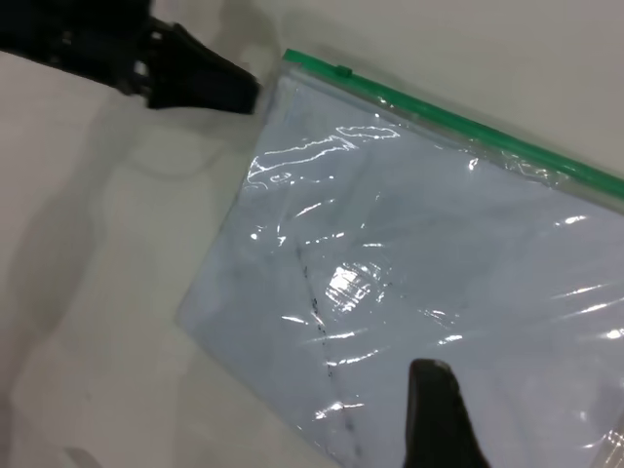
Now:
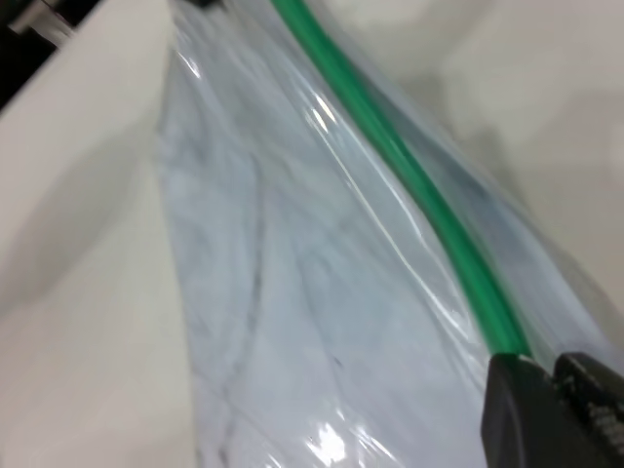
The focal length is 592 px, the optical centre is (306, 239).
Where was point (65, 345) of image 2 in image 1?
[111, 340]
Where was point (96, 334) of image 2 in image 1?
[133, 320]
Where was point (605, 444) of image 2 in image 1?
on the gripper
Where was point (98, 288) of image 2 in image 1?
[119, 292]
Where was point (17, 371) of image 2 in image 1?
[76, 379]
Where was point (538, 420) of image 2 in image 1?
on the gripper
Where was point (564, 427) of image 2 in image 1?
on the gripper
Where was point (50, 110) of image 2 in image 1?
out of view
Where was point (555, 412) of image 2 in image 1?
on the gripper
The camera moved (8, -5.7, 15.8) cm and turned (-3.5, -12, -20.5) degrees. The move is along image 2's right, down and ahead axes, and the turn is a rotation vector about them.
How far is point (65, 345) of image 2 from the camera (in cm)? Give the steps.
In image 1: (111, 340)
Lens distortion: small
With the camera's turn undone = (111, 340) rotated by (3.5, 12, 20.5) degrees = (224, 251)
Parallax in x = 224 - 65 = 159 px
Pixels from centre = 224 - 306 = -82 px
Depth = (focal length * move right - pixels from centre * move ahead) / parallax = (592 * 8 - (-82) * 15.8) / 159 = (4736 - (-1295.6)) / 159 = 6031.6 / 159 = 37.9 cm
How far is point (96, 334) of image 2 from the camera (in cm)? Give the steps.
In image 1: (133, 320)
Lens distortion: small
With the camera's turn undone = (133, 320) rotated by (3.5, 12, 20.5) degrees = (249, 240)
Parallax in x = 249 - 96 = 153 px
Pixels from centre = 249 - 306 = -57 px
Depth = (focal length * move right - pixels from centre * move ahead) / parallax = (592 * 8 - (-57) * 15.8) / 153 = (4736 - (-900.6)) / 153 = 5636.6 / 153 = 36.8 cm
